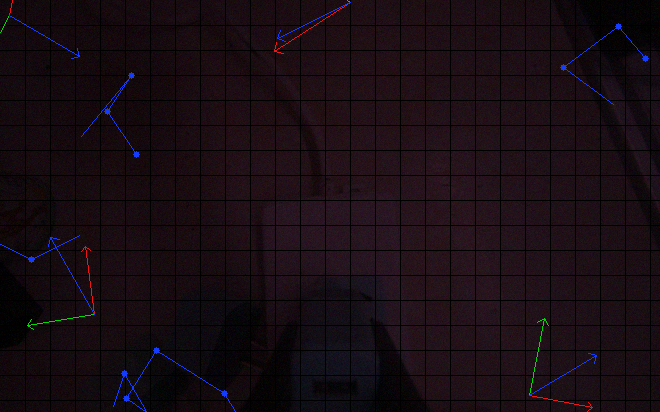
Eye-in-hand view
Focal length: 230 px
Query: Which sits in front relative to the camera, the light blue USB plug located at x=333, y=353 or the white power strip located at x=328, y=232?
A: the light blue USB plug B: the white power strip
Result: A: the light blue USB plug
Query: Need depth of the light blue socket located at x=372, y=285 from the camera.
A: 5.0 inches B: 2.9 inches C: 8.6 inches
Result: A: 5.0 inches
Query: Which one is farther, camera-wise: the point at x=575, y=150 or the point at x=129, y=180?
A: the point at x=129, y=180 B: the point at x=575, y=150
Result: A: the point at x=129, y=180
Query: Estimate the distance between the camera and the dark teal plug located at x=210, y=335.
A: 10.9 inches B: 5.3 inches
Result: B: 5.3 inches
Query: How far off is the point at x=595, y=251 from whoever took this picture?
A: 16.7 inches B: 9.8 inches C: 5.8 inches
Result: C: 5.8 inches
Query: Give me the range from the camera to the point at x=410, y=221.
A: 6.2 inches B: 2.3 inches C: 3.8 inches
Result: A: 6.2 inches
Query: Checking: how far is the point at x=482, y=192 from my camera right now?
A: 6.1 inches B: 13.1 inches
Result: A: 6.1 inches
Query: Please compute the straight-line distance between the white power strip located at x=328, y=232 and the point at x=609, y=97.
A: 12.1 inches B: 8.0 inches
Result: B: 8.0 inches
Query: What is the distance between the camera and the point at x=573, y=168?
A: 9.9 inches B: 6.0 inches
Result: B: 6.0 inches
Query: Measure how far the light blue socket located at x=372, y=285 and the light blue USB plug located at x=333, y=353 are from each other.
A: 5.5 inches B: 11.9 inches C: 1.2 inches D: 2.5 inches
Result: D: 2.5 inches
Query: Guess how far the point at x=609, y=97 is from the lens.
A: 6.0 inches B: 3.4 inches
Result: A: 6.0 inches
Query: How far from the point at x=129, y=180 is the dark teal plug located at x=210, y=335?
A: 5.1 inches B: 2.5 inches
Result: A: 5.1 inches
